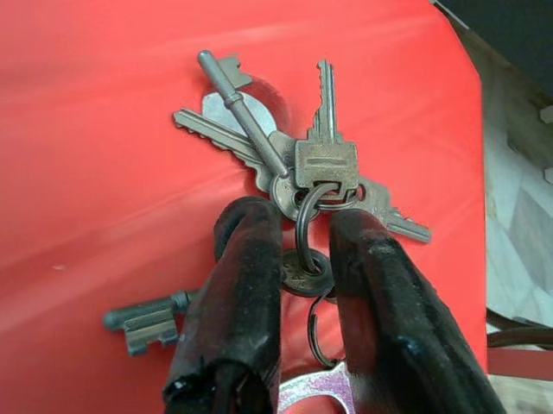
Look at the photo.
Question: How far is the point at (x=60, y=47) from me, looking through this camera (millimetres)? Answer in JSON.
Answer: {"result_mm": 100}

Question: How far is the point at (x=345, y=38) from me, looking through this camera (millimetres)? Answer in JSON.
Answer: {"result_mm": 158}

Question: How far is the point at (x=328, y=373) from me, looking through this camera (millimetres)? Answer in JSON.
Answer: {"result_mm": 102}

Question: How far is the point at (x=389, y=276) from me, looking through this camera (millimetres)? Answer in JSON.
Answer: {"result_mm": 65}

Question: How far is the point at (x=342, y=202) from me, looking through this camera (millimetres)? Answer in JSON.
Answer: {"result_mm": 125}

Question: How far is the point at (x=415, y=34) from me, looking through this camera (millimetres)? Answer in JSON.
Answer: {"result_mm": 189}

